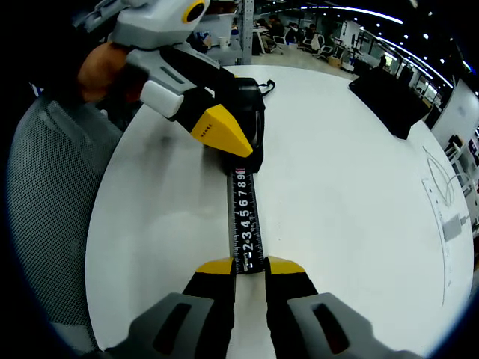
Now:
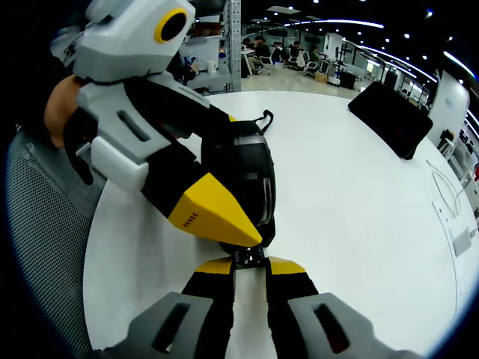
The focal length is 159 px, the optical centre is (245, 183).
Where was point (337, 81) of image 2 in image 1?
[351, 68]
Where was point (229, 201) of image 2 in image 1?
[229, 117]
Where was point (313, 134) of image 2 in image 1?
[310, 102]
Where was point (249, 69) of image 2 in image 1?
[262, 47]
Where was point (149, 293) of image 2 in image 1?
[154, 211]
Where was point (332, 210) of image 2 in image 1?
[317, 157]
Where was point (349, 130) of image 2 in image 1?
[346, 104]
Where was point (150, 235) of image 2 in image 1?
[162, 166]
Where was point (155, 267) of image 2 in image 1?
[163, 189]
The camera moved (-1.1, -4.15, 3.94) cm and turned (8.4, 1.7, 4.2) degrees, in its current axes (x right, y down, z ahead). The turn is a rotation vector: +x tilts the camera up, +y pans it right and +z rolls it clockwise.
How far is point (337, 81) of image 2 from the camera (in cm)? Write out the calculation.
Match in image 1: (351, 68)
Lens distortion: too large to triangulate
Depth by eye ≈ 308.5 cm
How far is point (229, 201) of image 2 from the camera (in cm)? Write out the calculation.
Match in image 1: (229, 117)
Lens distortion: too large to triangulate
Depth by eye ≈ 7.9 cm
